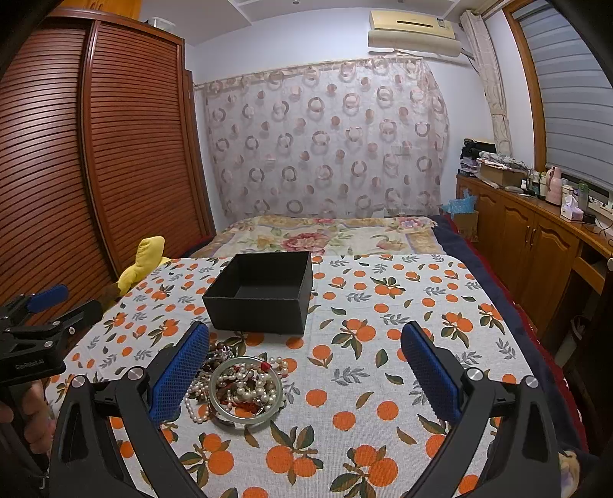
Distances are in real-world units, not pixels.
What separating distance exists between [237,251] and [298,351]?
98.6cm

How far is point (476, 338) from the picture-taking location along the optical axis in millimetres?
230

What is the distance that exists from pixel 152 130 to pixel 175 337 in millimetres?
1133

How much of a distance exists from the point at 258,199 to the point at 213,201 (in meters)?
0.49

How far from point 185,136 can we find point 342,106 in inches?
53.61

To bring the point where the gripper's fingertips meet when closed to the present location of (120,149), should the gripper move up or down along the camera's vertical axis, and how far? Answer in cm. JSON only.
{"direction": "up", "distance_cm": 50.9}

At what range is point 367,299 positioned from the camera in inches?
13.23

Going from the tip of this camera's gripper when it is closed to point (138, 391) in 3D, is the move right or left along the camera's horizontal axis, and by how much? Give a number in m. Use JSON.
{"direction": "left", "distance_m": 0.056}

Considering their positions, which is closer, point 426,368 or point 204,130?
point 426,368

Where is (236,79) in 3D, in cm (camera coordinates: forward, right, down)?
(172.6, -66.3, -173.4)

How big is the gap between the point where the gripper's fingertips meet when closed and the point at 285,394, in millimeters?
133

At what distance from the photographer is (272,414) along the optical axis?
0.591 ft

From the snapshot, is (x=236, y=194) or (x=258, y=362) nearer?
(x=258, y=362)

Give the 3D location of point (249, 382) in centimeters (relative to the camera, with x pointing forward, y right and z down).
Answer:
(21.3, -5.7, 12.7)

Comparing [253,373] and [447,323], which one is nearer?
[253,373]

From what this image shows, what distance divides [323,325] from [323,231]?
3.679ft

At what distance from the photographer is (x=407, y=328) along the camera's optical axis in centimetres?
9.9

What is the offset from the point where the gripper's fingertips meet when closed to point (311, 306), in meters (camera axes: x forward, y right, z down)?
(0.209, 0.007, 0.033)

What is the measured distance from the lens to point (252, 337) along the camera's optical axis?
0.956 feet

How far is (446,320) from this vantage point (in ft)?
0.89

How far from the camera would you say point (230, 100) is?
1835 millimetres

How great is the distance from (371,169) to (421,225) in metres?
0.91

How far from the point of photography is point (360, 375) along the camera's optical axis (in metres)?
0.22

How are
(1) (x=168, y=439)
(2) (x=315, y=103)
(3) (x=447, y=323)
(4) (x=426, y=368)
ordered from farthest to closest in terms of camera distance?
(2) (x=315, y=103) → (3) (x=447, y=323) → (1) (x=168, y=439) → (4) (x=426, y=368)

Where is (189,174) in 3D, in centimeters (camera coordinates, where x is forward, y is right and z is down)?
(123.8, -70.1, -51.1)

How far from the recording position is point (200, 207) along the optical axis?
1388 millimetres

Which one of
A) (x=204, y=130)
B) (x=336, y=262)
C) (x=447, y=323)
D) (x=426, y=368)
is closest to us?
(x=426, y=368)
